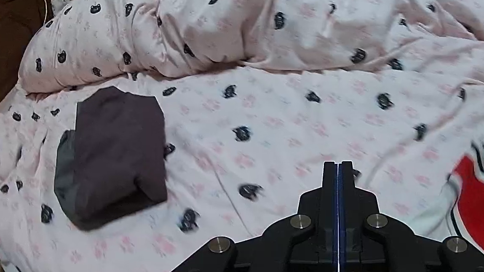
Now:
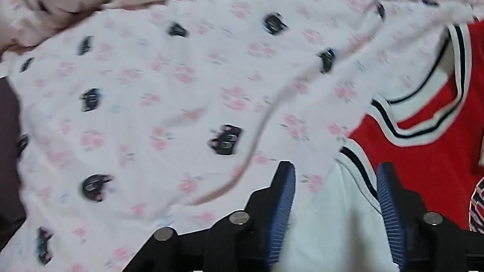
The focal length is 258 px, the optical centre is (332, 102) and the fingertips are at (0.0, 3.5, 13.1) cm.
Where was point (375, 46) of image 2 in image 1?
[455, 123]
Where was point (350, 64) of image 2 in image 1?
[436, 136]
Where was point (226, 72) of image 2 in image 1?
[350, 133]
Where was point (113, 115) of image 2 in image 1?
[262, 148]
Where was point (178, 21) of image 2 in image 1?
[313, 90]
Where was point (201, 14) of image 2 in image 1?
[330, 87]
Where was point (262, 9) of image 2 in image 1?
[375, 89]
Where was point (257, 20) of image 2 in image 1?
[371, 97]
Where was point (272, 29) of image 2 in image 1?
[383, 105]
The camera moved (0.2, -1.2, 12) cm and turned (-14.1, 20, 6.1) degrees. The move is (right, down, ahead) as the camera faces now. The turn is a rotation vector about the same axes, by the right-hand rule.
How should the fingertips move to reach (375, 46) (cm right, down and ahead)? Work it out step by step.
Match in image 1: (455, 123)
Lens distortion: too large to triangulate
Estimated depth ≈ 31.7 cm
Right of the camera ≈ 5.5 cm
Down from the camera ≈ -7.0 cm
Offset = (right, down, depth) - fingertips = (5.5, -7.0, 31.7) - (0.0, 3.5, 13.1) = (5.5, -10.5, 18.6) cm
Would the fingertips close on that exact spot? no
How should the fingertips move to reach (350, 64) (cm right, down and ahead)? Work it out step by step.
Match in image 1: (436, 136)
Lens distortion: too large to triangulate
Estimated depth ≈ 28.6 cm
Right of the camera = (x - centre x) × depth / focal length = (350 - 332) × 28.6 / 258 = 2.0 cm
Down from the camera = (y - centre y) × depth / focal length = (64 - 102) × 28.6 / 258 = -4.2 cm
Offset = (right, down, depth) - fingertips = (2.0, -4.2, 28.6) - (0.0, 3.5, 13.1) = (2.0, -7.7, 15.5) cm
Would the fingertips close on that exact spot? no
